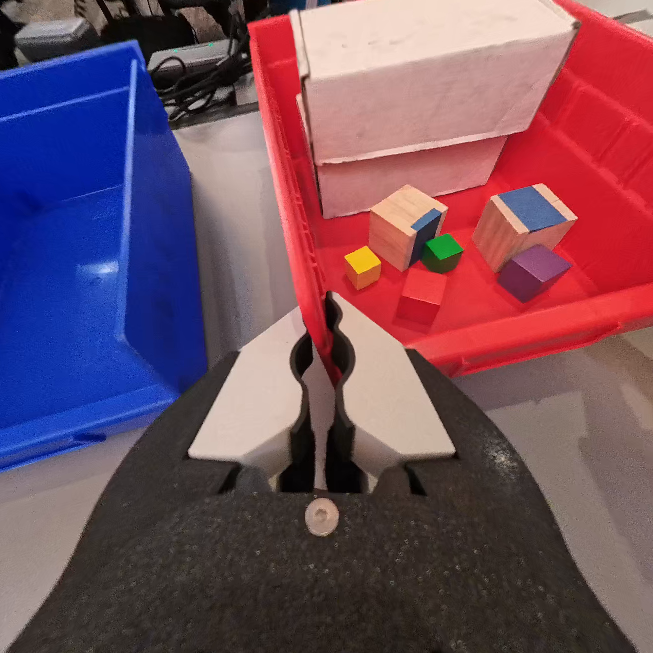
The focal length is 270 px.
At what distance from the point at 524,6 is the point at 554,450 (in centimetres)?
27.3

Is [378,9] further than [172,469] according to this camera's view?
Yes

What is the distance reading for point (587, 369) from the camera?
0.603 ft

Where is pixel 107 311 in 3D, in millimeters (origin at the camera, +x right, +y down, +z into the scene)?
(-189, -13, 237)

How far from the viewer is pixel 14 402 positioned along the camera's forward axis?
20.9 cm

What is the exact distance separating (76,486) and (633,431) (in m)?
0.355

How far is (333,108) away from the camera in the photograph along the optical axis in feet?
0.567

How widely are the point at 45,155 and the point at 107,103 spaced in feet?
0.285

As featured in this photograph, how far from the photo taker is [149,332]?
5.10 inches

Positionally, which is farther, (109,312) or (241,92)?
(241,92)

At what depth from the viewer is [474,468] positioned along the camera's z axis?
61mm

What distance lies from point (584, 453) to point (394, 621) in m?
0.194

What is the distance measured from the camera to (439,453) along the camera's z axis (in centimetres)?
6.4

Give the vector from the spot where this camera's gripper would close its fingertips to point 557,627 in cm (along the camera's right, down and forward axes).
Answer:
(3.2, 5.7, -11.4)

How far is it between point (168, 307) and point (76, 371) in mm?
129

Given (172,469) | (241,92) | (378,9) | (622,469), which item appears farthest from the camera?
(241,92)

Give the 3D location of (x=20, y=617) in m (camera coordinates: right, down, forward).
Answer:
(-0.173, 0.164, 0.155)

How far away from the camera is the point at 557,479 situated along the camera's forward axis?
160 millimetres

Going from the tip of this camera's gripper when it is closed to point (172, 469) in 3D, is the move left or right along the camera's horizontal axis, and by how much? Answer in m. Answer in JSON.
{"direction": "left", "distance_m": 0.034}

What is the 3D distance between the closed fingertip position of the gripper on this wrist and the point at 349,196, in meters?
0.128

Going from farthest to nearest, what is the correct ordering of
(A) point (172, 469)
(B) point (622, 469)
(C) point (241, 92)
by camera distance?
(C) point (241, 92)
(B) point (622, 469)
(A) point (172, 469)

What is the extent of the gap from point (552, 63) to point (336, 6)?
15.3 centimetres

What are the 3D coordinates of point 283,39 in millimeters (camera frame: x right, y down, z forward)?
(-36, -235, 225)

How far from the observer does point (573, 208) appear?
0.202 meters

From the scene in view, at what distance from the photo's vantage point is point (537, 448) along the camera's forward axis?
0.167 meters

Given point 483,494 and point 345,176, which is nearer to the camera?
point 483,494

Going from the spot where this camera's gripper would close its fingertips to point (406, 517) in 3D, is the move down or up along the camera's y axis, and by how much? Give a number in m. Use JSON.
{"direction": "down", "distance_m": 0.049}
